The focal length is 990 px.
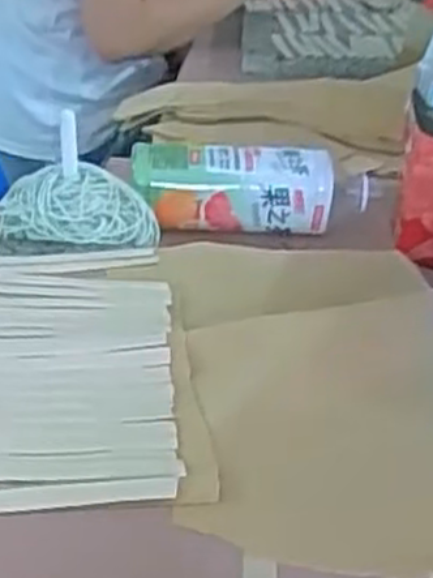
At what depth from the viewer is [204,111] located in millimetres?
1061

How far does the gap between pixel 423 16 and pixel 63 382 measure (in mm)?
924

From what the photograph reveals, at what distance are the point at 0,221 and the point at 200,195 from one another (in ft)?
0.529

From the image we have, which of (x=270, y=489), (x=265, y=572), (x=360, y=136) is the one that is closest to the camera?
(x=265, y=572)

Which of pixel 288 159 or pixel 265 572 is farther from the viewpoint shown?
pixel 288 159

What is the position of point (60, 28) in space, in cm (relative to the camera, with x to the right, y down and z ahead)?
(-20.3, -33.4, 131.2)

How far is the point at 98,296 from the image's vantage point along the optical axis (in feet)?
2.104

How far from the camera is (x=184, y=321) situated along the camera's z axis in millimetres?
602

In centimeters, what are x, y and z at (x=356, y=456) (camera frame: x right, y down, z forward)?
(7.0, 8.3, 49.0)

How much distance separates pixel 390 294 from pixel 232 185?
204 mm

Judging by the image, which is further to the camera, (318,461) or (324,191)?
(324,191)

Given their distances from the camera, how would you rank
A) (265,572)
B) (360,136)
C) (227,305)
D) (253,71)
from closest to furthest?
(265,572), (227,305), (360,136), (253,71)

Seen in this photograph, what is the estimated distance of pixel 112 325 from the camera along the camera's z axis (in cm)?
59.9

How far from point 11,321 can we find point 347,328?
20.5 centimetres

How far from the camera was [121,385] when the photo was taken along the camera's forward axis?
53.8 centimetres

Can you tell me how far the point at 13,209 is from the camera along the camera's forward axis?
703 mm

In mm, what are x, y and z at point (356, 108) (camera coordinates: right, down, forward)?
(144, -184, 1058)

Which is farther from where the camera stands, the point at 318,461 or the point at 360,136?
the point at 360,136

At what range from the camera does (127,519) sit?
0.444m

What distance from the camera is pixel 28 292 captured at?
0.640m

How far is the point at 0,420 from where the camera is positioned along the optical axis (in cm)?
50.5

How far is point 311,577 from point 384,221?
47.1cm

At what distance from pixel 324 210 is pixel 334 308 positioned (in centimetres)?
20.4
